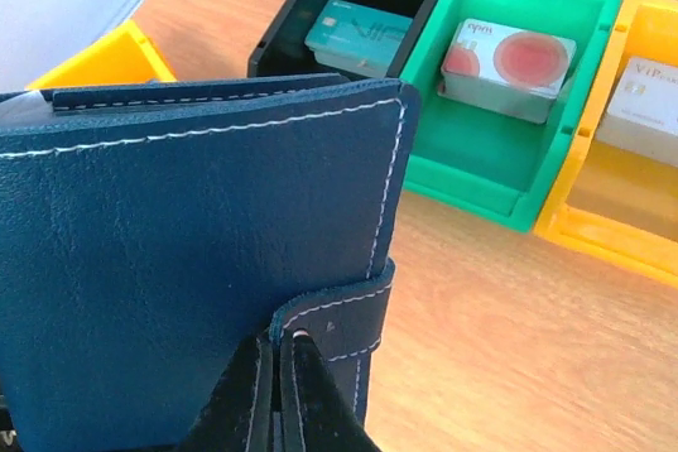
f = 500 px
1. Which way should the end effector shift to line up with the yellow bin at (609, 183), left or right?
right
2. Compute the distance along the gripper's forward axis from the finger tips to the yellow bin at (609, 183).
264 mm
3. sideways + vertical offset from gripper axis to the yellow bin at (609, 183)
right 249 mm / down 87 mm
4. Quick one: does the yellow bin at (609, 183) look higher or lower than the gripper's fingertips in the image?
higher
